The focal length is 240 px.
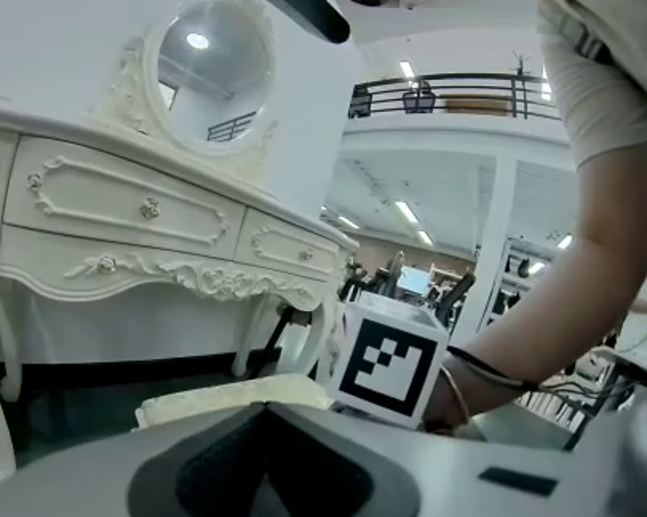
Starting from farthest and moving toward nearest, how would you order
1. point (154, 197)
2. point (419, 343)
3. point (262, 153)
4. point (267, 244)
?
point (262, 153)
point (267, 244)
point (154, 197)
point (419, 343)

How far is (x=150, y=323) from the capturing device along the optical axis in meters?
0.707

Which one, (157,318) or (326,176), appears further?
(326,176)

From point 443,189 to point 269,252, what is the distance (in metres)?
4.141

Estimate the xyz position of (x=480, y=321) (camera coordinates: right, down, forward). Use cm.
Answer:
(155.1, 57.2, 224.2)

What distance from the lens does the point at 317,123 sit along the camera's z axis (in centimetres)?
117.1

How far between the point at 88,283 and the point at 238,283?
0.297m

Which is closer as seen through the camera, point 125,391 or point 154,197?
point 154,197

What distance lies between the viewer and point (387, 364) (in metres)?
0.149

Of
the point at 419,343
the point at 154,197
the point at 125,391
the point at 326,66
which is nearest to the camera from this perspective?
the point at 419,343

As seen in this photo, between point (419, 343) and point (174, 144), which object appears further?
point (174, 144)

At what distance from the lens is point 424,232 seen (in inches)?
237.45

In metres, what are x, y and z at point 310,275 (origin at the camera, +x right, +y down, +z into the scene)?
(-0.034, 0.046, 0.677)

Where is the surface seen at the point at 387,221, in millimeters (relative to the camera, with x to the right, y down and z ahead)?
(1579, -923, 6099)

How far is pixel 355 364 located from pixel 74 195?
37.0 centimetres

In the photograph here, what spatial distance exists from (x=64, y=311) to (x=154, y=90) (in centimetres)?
74.5

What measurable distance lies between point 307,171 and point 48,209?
1100 mm

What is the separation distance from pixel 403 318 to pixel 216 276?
0.388 meters

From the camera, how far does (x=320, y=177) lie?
128.3 cm

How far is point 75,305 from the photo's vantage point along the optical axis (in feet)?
1.577

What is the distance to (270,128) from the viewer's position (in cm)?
92.9

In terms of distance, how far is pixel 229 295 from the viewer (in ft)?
1.574

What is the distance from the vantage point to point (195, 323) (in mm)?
871
